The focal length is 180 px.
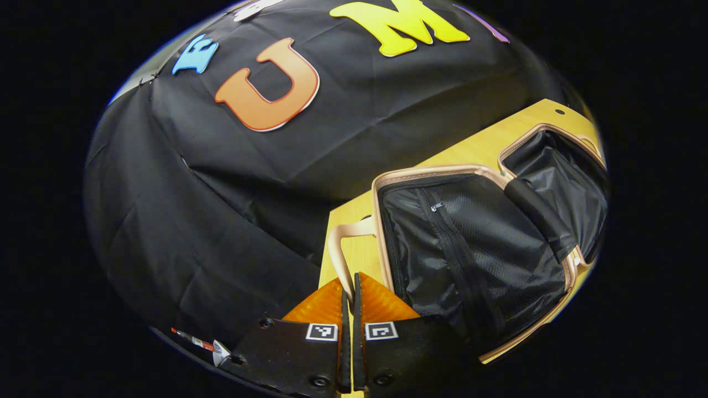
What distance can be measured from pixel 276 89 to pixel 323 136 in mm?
209

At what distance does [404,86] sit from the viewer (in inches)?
13.44

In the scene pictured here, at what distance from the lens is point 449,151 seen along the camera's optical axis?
43.7 centimetres

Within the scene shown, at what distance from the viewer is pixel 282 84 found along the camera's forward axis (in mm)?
336

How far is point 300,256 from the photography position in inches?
23.59

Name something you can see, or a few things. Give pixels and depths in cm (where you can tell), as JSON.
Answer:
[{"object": "wooden table", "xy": [475, 146], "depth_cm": 38.7}, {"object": "zipped mesh pocket", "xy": [486, 238]}, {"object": "pink suitcase", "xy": [482, 171]}]

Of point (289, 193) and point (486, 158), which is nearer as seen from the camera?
point (486, 158)

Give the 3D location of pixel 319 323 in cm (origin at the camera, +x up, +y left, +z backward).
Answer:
(-7.3, 1.8, -7.1)

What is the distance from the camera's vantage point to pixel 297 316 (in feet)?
0.250

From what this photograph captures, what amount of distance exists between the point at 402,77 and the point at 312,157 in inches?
13.66

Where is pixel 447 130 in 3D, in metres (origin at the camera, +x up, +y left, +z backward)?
(0.228, -0.266, -0.411)

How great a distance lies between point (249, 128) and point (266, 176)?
0.584ft

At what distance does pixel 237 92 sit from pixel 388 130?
0.461 metres

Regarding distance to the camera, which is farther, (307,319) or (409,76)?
(409,76)

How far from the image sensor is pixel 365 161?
482mm

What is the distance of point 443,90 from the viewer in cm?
33.5

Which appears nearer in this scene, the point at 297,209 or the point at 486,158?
the point at 486,158

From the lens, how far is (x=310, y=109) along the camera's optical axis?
0.389 metres
